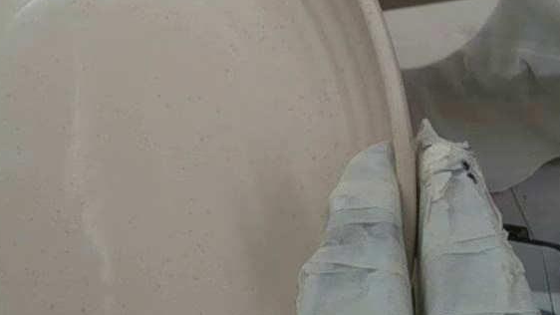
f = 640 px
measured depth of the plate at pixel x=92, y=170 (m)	0.205
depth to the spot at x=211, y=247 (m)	0.188
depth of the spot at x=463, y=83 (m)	0.723
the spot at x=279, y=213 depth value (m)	0.175
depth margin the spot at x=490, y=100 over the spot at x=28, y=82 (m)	0.531
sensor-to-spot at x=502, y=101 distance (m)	0.735
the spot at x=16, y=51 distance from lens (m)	0.209
